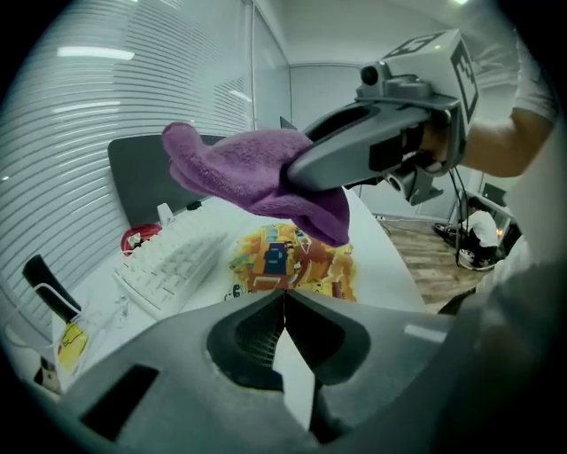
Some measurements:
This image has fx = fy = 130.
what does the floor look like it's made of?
it looks like wood or a wood-look material.
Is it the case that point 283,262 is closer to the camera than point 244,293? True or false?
false
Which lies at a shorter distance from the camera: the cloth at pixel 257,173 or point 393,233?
cloth at pixel 257,173
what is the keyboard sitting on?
the keyboard is on the white desk.
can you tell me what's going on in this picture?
a person is using a hand-held gripper to hold a purple cloth above a white desk with a keyboard and a colourful printed item on it, with another gripper in the foreground.
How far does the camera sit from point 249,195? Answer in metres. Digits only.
0.090
